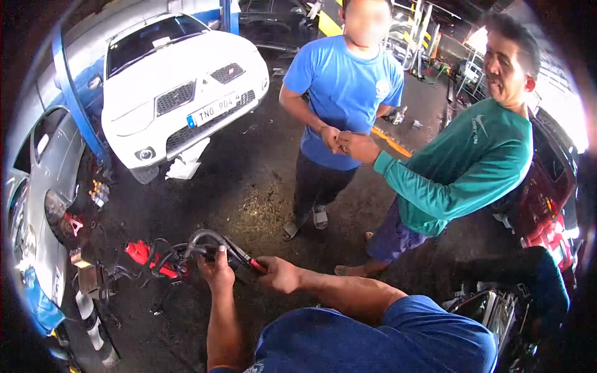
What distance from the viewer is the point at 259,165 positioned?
1926 mm

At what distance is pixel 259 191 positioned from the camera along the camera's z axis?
1750 mm

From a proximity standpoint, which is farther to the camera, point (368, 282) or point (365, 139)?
point (365, 139)

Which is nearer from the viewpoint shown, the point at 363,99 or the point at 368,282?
the point at 368,282

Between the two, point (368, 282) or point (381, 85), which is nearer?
point (368, 282)

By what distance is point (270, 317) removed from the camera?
33.7 centimetres

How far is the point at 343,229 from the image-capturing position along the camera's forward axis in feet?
5.327

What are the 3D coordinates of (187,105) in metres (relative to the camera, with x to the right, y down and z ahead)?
(-0.808, -0.643, 1.096)

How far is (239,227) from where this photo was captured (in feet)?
4.953

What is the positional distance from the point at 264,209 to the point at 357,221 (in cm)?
83.1

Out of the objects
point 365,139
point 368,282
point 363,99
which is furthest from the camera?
point 363,99

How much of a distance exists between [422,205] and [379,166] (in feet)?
0.585

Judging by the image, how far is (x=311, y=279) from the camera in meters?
0.358

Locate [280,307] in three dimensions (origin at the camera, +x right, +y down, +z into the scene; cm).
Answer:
(-4.0, 23.0, 34.2)

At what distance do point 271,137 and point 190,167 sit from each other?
3.378ft

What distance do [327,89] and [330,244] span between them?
126.0 centimetres

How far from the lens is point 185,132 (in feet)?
3.890

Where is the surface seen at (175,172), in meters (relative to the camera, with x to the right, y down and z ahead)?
(-1.342, -0.245, 1.757)

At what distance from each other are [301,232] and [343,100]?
1136mm

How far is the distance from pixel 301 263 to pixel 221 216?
31.05 inches

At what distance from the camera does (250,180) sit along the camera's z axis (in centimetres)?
179.0

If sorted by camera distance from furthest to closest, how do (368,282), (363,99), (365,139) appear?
(363,99) > (365,139) > (368,282)

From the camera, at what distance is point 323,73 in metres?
0.595
